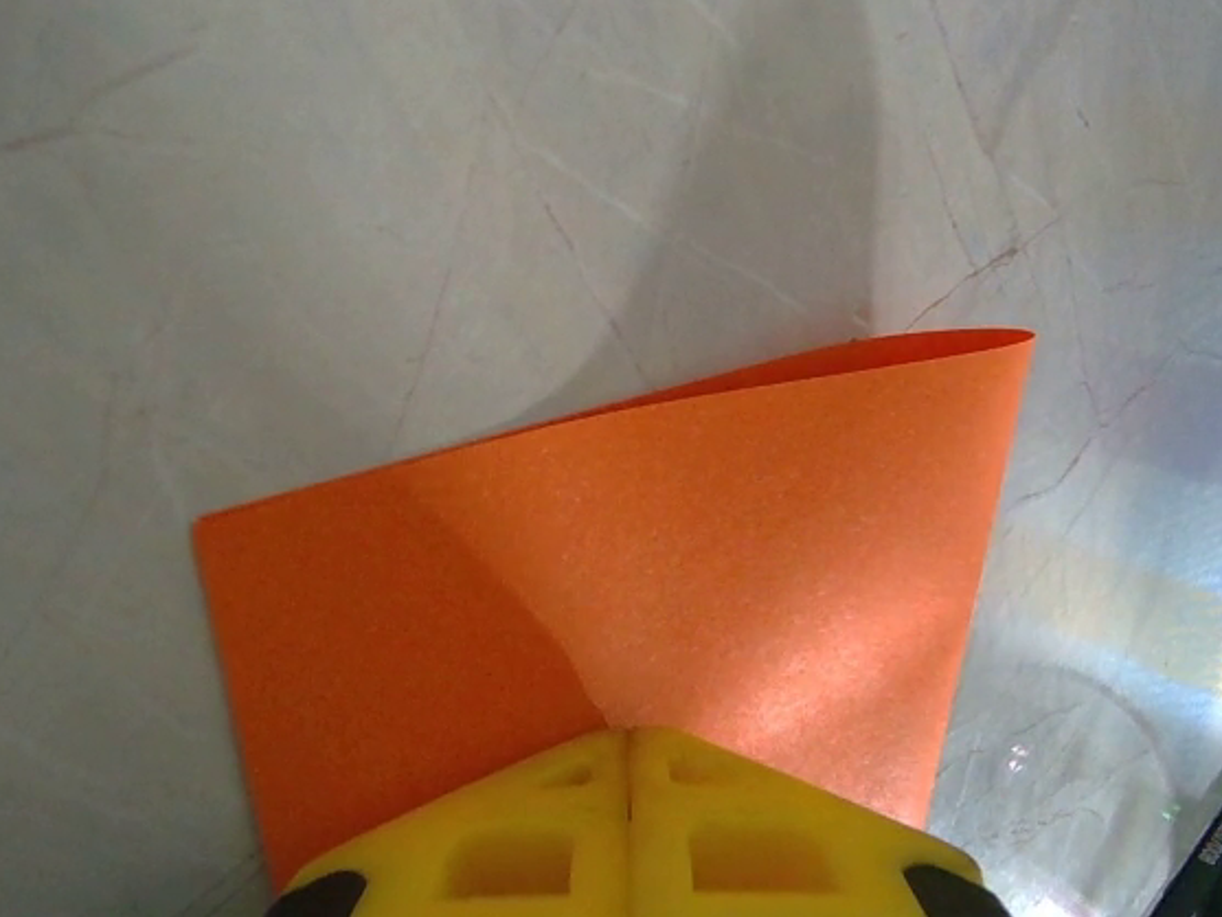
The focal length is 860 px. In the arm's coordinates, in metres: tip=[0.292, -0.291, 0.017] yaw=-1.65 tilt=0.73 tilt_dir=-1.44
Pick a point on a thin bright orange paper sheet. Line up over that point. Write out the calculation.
Thin bright orange paper sheet: pixel (676, 558)
Spot straight below the gripper: (618, 769)
Error right in the picture ≈ 0.006 m
Error up in the picture ≈ 0.025 m
Picture right, in the arm's axes = (cos(yaw), sin(yaw)) = (cos(-1.65), sin(-1.65)) = (-0.079, -0.997)
Picture up, in the arm's axes = (-sin(yaw), cos(yaw)) = (0.997, -0.079)
Move = error right × picture right + error up × picture up = 0.006 × (-0.079, -0.997) + 0.025 × (0.997, -0.079) = (0.024, -0.008) m
Goal = tip + move = (0.292, -0.291) + (0.024, -0.008) = (0.316, -0.299) m
Distance to move = √(0.024² + (-0.008)²) = 0.025 m
Lined up already (within 0.02 m)? 0.025 ≥ 0.02, so no
